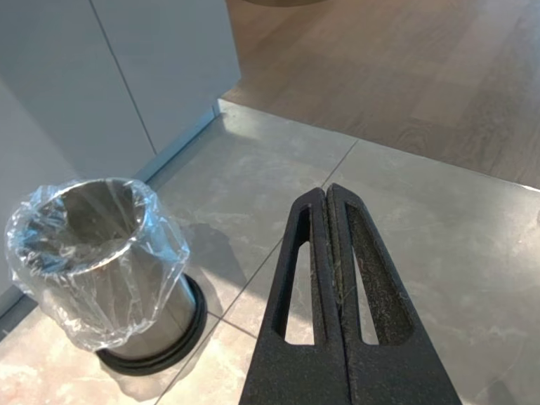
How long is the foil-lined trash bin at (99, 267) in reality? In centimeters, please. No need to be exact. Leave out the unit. 37
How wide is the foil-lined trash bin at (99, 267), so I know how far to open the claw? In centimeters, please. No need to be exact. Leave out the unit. 22
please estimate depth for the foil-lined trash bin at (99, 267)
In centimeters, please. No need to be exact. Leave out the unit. 61
